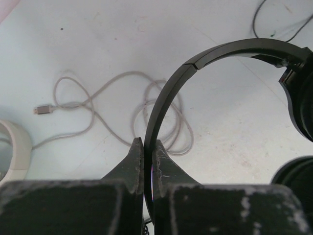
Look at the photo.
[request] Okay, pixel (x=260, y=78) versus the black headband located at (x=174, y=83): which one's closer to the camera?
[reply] the black headband located at (x=174, y=83)
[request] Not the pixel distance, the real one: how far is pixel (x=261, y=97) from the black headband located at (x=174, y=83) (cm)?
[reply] 31 cm
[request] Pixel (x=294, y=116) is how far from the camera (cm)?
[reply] 14 cm
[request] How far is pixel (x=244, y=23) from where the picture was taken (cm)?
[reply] 38 cm
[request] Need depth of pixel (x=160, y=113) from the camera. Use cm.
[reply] 12 cm
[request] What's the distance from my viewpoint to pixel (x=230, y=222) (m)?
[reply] 0.03 m
